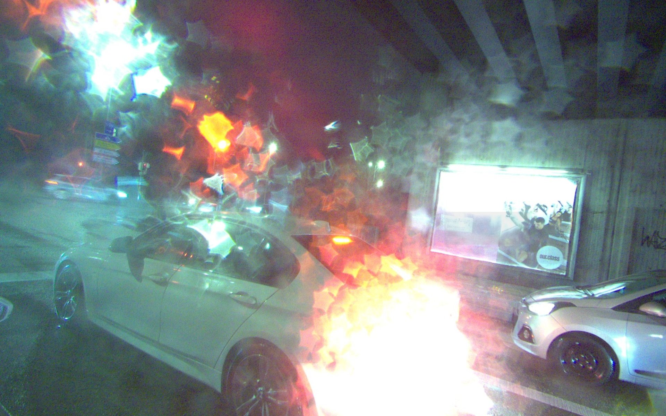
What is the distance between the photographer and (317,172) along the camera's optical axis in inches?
1130

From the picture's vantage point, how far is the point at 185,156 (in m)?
41.9

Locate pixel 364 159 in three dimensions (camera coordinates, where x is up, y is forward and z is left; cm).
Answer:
(575, 3574, -316)

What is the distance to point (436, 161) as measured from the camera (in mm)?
11031

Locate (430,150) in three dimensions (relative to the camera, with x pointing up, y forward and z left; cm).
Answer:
(209, 1111, -312)

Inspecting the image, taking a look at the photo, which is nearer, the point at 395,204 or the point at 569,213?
the point at 569,213

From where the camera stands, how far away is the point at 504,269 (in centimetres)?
987

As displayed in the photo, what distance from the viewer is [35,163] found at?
154 feet

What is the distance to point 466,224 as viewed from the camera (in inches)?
407

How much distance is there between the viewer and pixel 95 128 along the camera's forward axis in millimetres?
23832

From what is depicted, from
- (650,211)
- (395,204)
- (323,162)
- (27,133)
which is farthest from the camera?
(27,133)

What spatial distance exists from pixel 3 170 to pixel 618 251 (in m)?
62.9

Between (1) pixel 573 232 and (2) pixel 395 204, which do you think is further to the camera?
(2) pixel 395 204

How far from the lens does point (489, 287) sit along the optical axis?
899 centimetres

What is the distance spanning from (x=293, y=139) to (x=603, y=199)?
23.2m

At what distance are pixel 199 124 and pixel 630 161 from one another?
64.7m

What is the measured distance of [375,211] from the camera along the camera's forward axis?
16.0m

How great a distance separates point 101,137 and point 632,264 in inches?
1150

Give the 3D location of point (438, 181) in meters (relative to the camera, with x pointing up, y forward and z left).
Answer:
(1.09, 10.77, -3.26)

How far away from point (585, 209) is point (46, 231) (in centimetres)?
1461

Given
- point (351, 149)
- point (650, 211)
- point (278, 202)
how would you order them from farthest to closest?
point (278, 202) → point (351, 149) → point (650, 211)

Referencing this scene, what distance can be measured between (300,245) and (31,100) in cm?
7228

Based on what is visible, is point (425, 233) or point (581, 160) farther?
point (425, 233)
